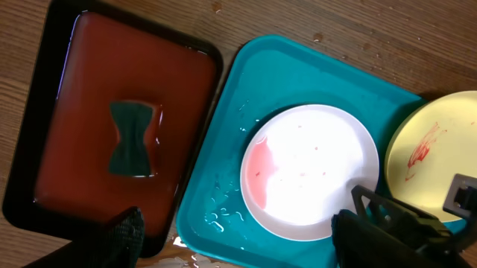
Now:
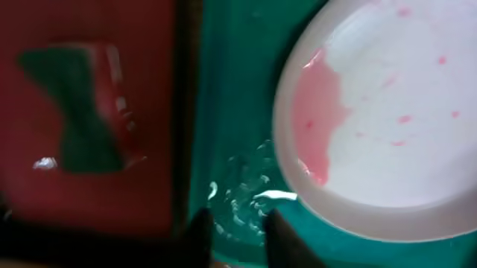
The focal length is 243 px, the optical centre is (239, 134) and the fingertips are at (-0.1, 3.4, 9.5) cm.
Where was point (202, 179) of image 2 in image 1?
[192, 191]
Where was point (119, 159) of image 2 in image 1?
[149, 171]
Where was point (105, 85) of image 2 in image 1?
[153, 128]
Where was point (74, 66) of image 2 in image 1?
[145, 114]
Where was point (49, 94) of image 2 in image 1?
[121, 126]
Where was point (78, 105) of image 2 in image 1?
[136, 136]
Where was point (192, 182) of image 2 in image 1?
[186, 192]
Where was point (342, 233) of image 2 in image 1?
[270, 233]
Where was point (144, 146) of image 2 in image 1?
[161, 166]
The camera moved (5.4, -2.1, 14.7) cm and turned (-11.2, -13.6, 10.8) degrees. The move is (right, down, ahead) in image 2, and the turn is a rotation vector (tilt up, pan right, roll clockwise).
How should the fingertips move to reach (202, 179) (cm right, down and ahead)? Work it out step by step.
In image 1: (192, 191)
Lens distortion: small
With the camera's turn undone = (192, 191) rotated by (11.2, 13.6, -10.8) degrees = (257, 144)
Parallax in x = 257 - 202 = 55 px
Pixels from centre = 257 - 239 = 18 px
Depth = (focal length · move right - pixels from centre · move ahead) / parallax = (243 · 5.4 - 18 · 14.7) / 55 = (1312.2 - 264.6) / 55 = 1047.6 / 55 = 19.0 cm
Right of the camera = (x - centre x) · depth / focal length = (202 - 239) · 19.0 / 243 = -2.9 cm
Down from the camera = (y - centre y) · depth / focal length = (179 - 134) · 19.0 / 243 = 3.5 cm
Offset = (right, down, depth) - fingertips = (-2.9, 3.5, 19.0) - (-0.1, 3.4, 9.5) = (-2.8, 0.1, 9.5) cm
If I closed now, would that point be between the fingertips? no
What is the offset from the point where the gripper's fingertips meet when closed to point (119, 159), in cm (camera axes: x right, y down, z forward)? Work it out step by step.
In image 1: (149, 171)
Lens distortion: small
With the camera's turn undone = (149, 171) rotated by (11.2, 13.6, -10.8) degrees = (215, 132)
Parallax in x = 215 - 119 = 96 px
Pixels from centre = 215 - 239 = -24 px
Depth = (focal length · move right - pixels from centre · move ahead) / parallax = (243 · 5.4 - (-24) · 14.7) / 96 = (1312.2 - (-352.8)) / 96 = 1665 / 96 = 17.3 cm
Right of the camera = (x - centre x) · depth / focal length = (119 - 239) · 17.3 / 243 = -8.5 cm
Down from the camera = (y - centre y) · depth / focal length = (159 - 134) · 17.3 / 243 = 1.8 cm
Offset = (right, down, depth) - fingertips = (-8.5, 1.8, 17.3) - (-0.1, 3.4, 9.5) = (-8.4, -1.6, 7.8) cm
If I closed now, would that point be between the fingertips? no
